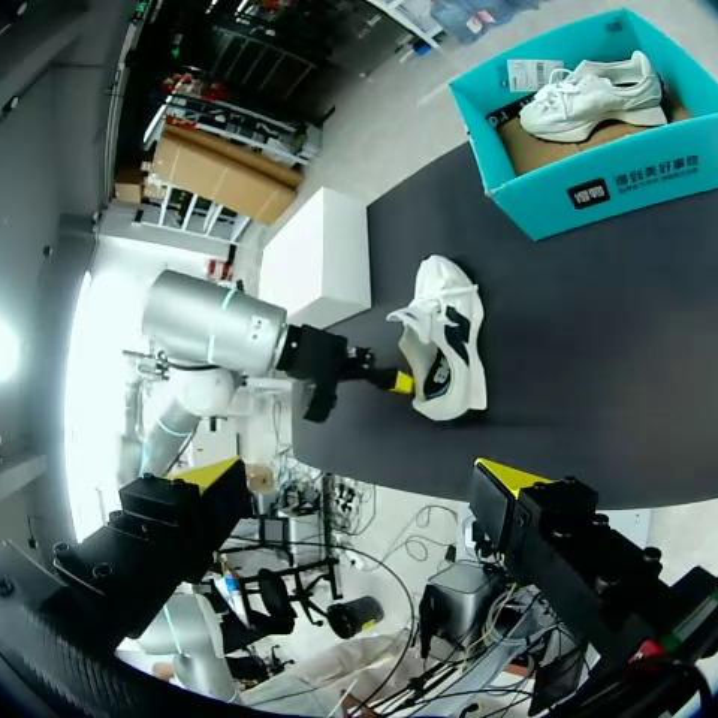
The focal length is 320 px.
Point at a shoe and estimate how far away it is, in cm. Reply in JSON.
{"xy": [449, 346], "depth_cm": 45.7}
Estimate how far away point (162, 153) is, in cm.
235.2
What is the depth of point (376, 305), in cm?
72.7
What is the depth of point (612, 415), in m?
0.319
